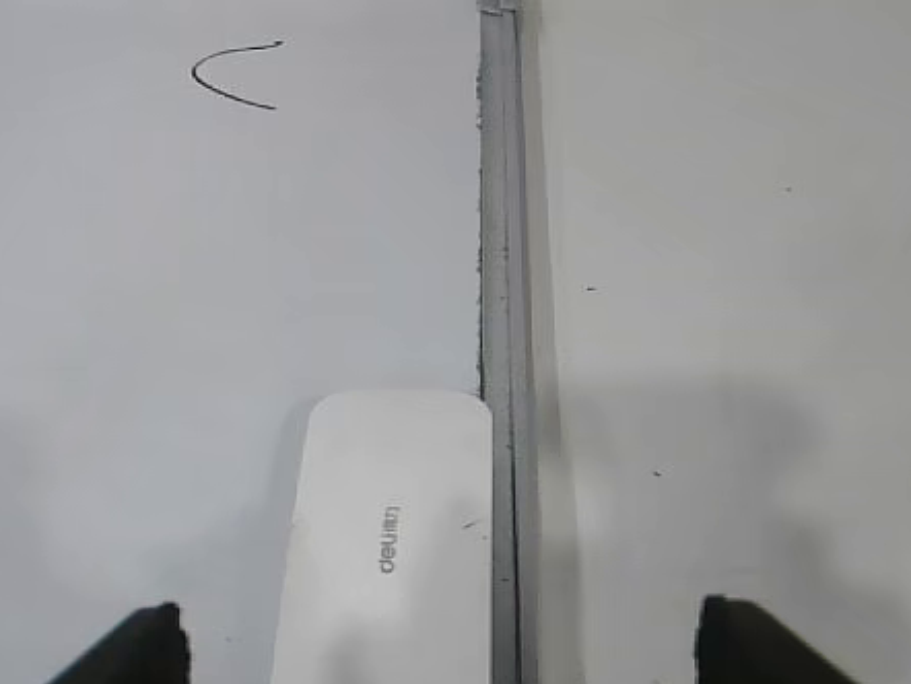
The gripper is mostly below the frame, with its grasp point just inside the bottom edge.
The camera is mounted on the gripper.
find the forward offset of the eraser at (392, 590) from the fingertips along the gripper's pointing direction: 148 millimetres
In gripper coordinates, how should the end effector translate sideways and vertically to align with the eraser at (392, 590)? 11 millimetres to the left, 81 millimetres down
